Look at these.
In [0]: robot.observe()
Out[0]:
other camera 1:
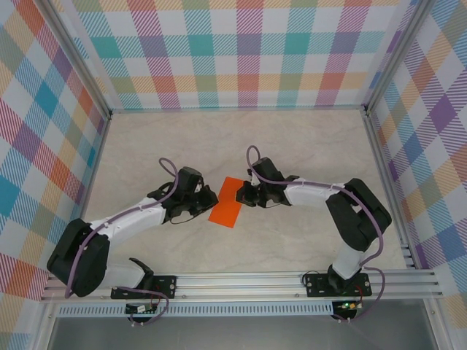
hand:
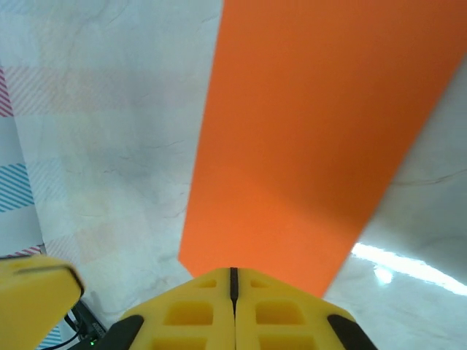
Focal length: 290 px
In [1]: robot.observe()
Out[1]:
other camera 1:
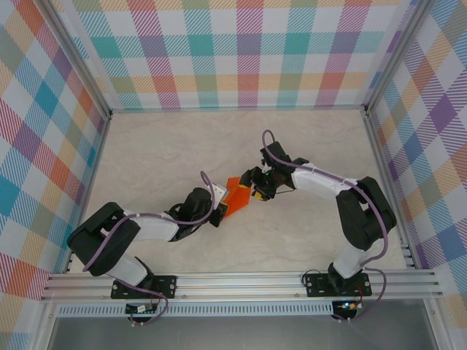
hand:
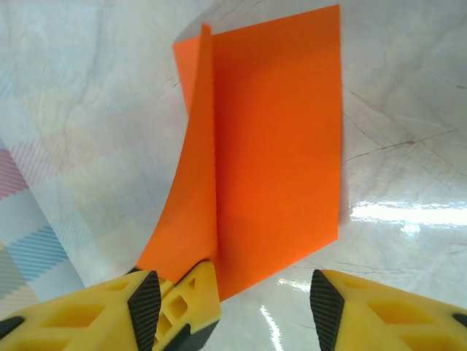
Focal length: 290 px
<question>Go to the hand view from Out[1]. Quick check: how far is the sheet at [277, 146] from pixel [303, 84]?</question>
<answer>About 1.2 inches.</answer>
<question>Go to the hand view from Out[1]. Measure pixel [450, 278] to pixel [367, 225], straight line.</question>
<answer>About 1.5 inches.</answer>
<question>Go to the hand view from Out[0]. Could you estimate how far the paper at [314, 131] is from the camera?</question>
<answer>About 4.4 inches.</answer>
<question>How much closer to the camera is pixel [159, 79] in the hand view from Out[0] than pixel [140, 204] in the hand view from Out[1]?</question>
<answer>3.9 inches.</answer>
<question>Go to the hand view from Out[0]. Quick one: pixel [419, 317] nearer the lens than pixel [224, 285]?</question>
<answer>No.</answer>
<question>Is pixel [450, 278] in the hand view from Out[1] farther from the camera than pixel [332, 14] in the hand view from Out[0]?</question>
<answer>Yes.</answer>
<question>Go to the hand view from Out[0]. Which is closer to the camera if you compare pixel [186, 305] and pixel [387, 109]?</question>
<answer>Pixel [186, 305].</answer>
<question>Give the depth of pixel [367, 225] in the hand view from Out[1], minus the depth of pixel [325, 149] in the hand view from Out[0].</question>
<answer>0.9 inches.</answer>
